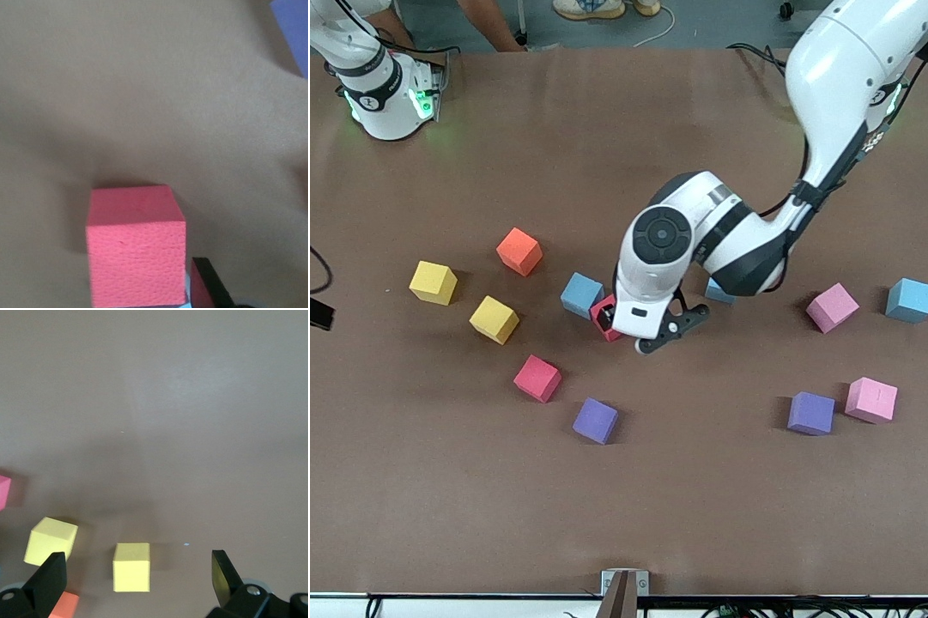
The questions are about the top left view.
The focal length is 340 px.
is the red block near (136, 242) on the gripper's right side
yep
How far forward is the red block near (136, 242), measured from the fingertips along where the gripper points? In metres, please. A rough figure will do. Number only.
0.04
